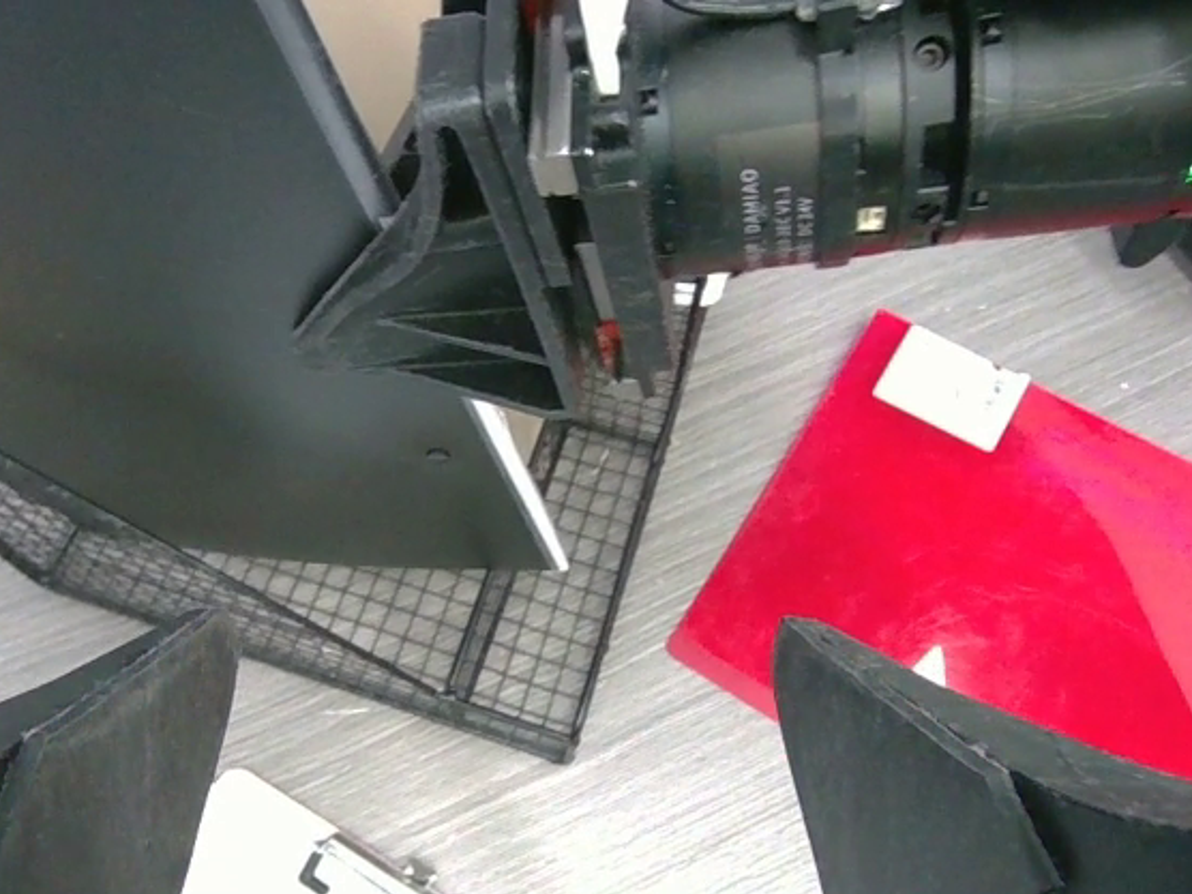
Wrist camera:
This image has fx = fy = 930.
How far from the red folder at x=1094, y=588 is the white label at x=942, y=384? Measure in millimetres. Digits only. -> 137
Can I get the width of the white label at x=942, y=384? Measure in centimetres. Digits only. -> 7.3
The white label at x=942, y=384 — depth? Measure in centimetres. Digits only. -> 53.1
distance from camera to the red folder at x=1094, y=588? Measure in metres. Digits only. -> 0.485
